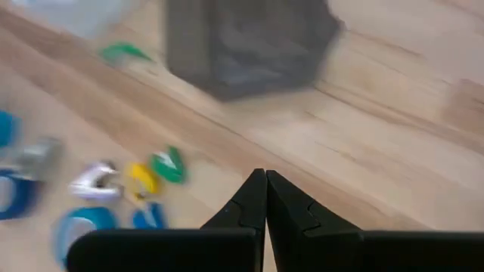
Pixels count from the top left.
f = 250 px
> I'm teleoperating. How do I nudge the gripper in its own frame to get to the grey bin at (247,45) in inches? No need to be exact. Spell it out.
zero inches to the left / two inches up / eight inches forward
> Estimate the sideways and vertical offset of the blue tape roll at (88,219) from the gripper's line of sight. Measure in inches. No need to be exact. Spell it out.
seven inches to the left / four inches down
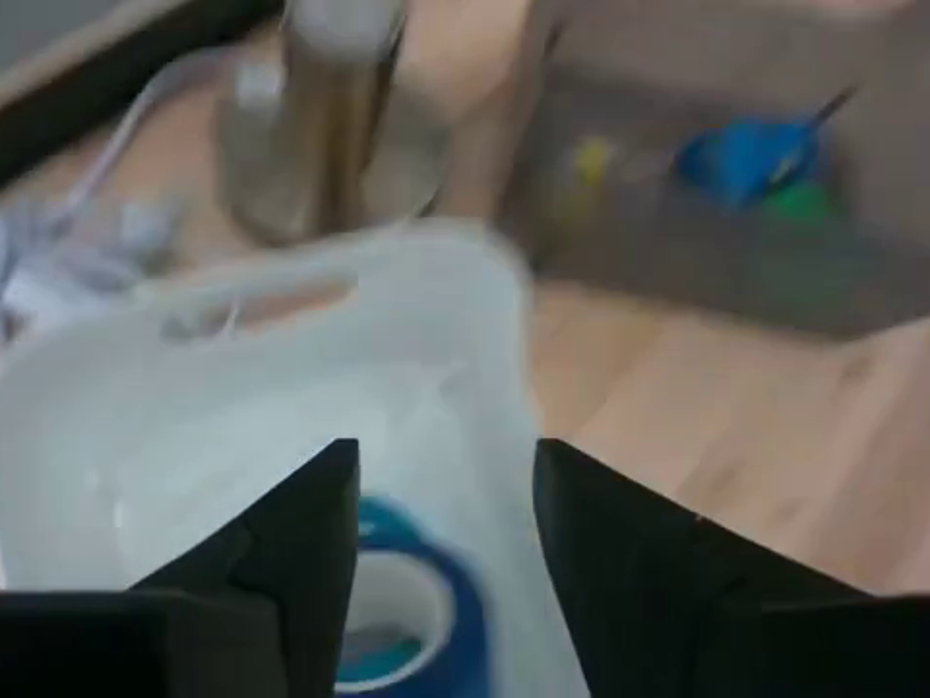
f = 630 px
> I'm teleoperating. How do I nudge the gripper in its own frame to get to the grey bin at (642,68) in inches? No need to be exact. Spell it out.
four inches to the right / three inches up / nine inches forward
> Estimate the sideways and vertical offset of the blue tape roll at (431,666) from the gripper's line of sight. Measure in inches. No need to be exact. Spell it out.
zero inches to the left / three inches down
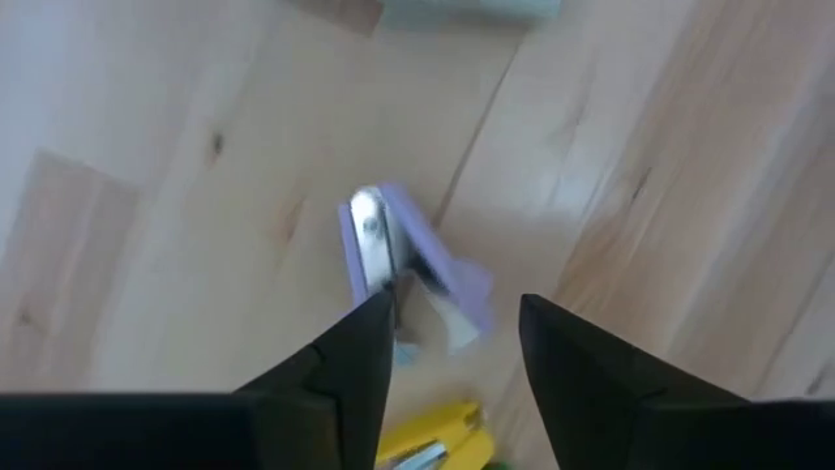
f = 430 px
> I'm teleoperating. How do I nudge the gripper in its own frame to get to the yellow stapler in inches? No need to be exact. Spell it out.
zero inches to the left / two inches down / zero inches forward
